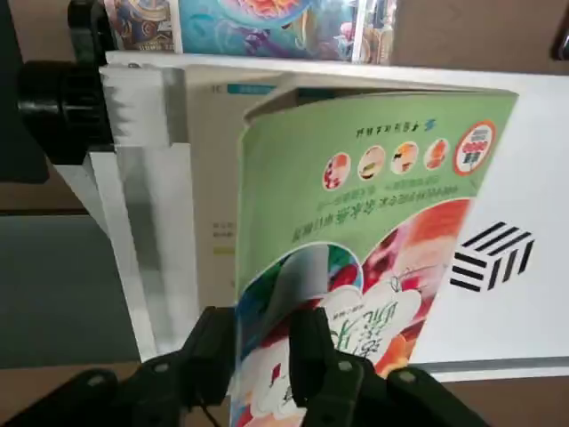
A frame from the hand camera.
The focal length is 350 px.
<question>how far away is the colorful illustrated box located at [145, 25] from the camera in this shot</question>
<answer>10 inches.</answer>
